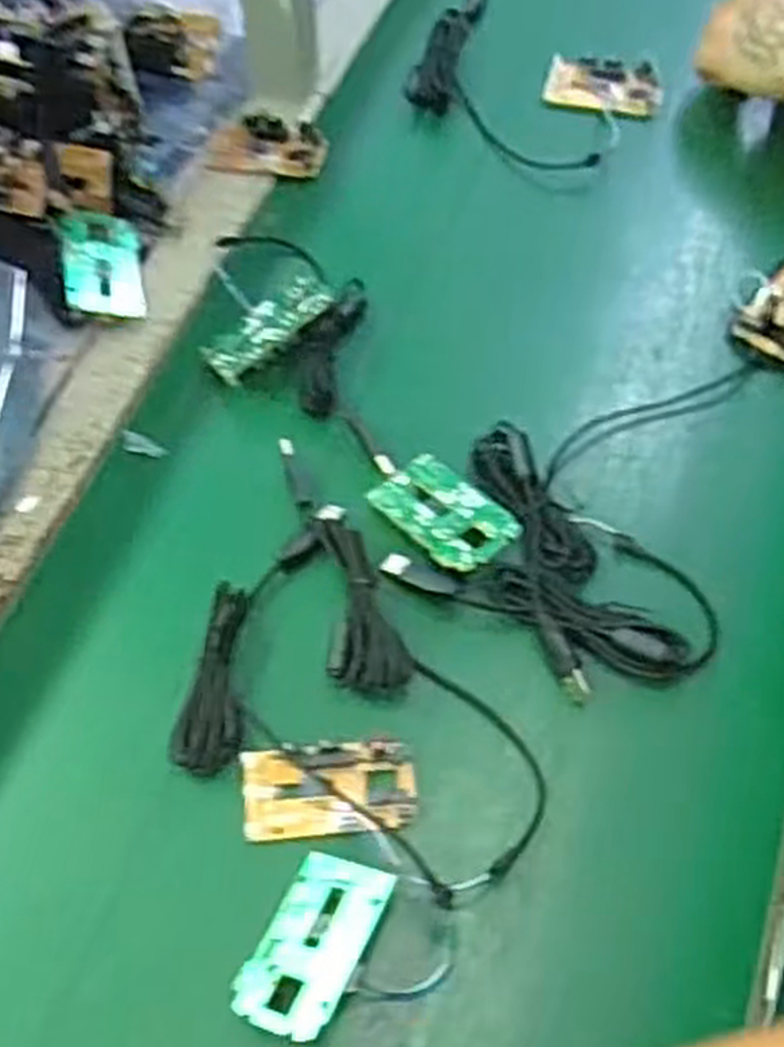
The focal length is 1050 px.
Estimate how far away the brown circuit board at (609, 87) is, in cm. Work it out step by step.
Edges: (543, 83), (663, 93)
True size ≈ 8.4 cm
Size in the image = √((663 − 543)² + (93 − 83)²) = 120 px
Depth = focal length × true size ÷ size in the image = 1050 × 8.4 ÷ 120 = 73.5 cm
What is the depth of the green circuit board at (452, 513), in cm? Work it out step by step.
Edges: (395, 470), (495, 559)
True size ≈ 7.0 cm
Size in the image = √((495 − 395)² + (559 − 470)²) = 134 px
Depth = focal length × true size ÷ size in the image = 1050 × 7.0 ÷ 134 = 54.9 cm
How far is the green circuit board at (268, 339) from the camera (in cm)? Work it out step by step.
Edges: (213, 376), (321, 282)
True size ≈ 8.2 cm
Size in the image = √((321 − 213)² + (376 − 282)²) = 143 px
Depth = focal length × true size ÷ size in the image = 1050 × 8.2 ÷ 143 = 60.2 cm
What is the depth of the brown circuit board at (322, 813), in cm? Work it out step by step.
Edges: (241, 798), (416, 779)
True size ≈ 8.0 cm
Size in the image = √((416 − 241)² + (798 − 779)²) = 176 px
Depth = focal length × true size ÷ size in the image = 1050 × 8.0 ÷ 176 = 47.7 cm
